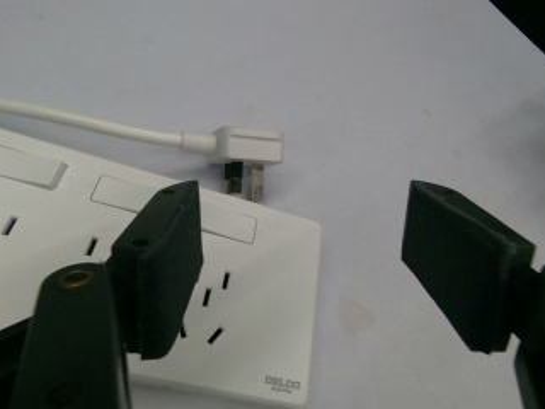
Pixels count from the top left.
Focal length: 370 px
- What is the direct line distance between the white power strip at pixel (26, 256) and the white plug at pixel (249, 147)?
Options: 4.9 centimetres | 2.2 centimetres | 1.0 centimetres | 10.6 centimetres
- 10.6 centimetres
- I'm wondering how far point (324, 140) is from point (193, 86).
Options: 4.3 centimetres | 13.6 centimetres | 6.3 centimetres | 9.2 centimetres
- 9.2 centimetres
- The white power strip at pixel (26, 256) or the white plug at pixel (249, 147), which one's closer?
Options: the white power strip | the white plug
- the white power strip
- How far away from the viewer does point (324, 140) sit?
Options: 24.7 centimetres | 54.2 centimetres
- 24.7 centimetres
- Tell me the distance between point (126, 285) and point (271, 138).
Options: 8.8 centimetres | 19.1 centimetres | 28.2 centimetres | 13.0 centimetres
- 13.0 centimetres
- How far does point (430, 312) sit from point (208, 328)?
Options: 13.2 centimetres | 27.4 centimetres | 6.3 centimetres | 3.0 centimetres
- 13.2 centimetres
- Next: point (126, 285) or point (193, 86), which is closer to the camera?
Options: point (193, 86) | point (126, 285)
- point (126, 285)
